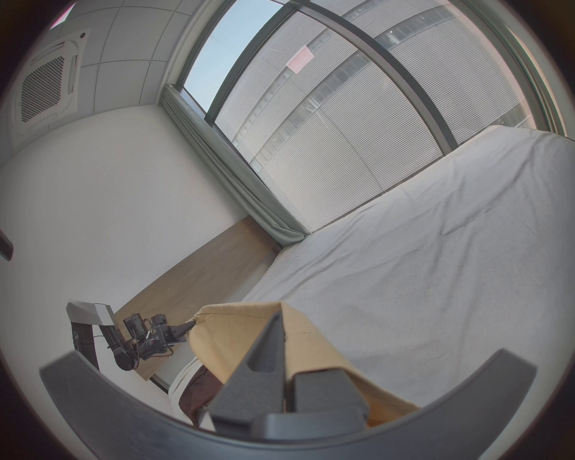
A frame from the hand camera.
[request] What depth does the camera see the spot at pixel (220,282) at (millimeters)?
[reply] Depth: 1025 millimetres.
[request] What depth does the camera see the spot at pixel (144,213) at (millimeters)?
[reply] Approximately 889 millimetres.
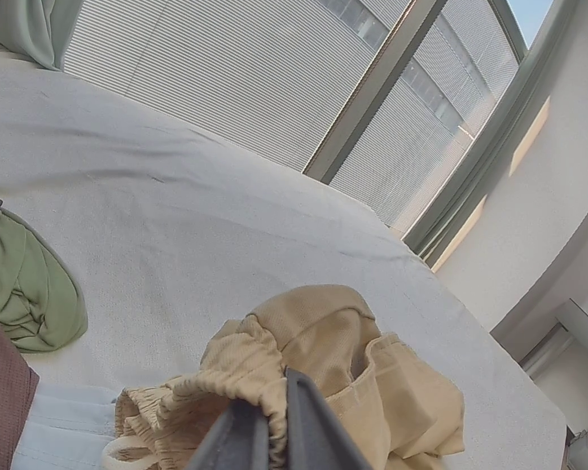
[request] What depth does the camera see the spot at pixel (307,47) at (millimeters)?
[reply] Depth: 1200 millimetres.
[request] What depth does the camera see the spot at pixel (468,66) at (millimeters)?
[reply] Approximately 1546 millimetres.
